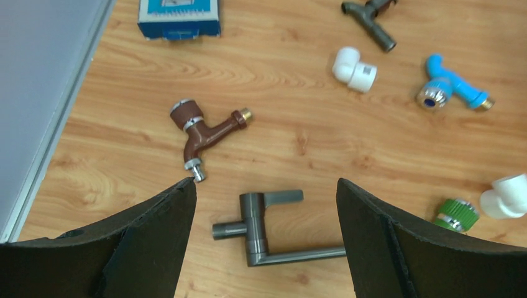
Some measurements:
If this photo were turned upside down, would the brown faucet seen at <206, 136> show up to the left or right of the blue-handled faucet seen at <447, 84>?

right

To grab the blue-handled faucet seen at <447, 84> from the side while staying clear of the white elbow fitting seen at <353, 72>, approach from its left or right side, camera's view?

right

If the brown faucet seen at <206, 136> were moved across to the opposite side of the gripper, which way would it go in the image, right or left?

right

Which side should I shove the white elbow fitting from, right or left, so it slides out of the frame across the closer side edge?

left

